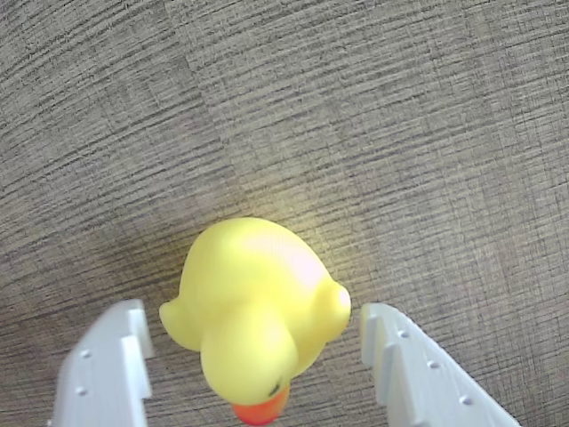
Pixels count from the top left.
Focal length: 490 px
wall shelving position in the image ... Not visible.
camera range to pixel [75, 272] ... 0.111 metres.
the duck at [253, 307] range from camera ... 0.087 metres.
distance camera to pixel [530, 380] ... 0.123 metres.
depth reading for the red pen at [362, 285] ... Not in the image.
